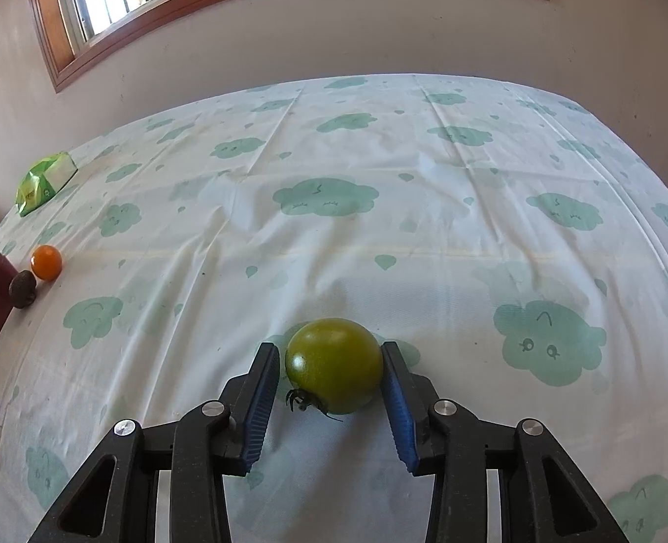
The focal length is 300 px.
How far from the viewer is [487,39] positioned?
48.1cm

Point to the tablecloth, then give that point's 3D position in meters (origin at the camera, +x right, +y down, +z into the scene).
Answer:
(375, 160), at (0.034, -0.091, 0.236)

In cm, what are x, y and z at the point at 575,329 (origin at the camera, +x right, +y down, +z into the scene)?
(12.6, 3.0, 11.9)

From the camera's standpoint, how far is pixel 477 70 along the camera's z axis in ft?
1.790

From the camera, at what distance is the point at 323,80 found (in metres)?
0.442

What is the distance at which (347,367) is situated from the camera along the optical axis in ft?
0.321

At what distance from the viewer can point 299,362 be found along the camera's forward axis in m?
0.101

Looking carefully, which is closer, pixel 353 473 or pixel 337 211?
pixel 353 473

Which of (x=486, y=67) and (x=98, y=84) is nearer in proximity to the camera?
(x=486, y=67)

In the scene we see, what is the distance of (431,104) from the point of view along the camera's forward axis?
0.320m

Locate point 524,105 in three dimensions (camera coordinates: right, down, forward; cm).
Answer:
(27.3, -23.5, 32.0)

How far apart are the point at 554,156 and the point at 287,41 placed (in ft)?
2.080

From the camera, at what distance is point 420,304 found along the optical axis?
14.4 centimetres

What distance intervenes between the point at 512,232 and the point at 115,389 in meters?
0.254

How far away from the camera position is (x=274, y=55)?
58.9 centimetres

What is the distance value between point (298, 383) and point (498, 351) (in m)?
0.090

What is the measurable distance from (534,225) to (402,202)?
0.307 ft

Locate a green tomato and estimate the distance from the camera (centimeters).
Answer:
(333, 362), 9.8 centimeters

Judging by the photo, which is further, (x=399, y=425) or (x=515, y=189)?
(x=515, y=189)
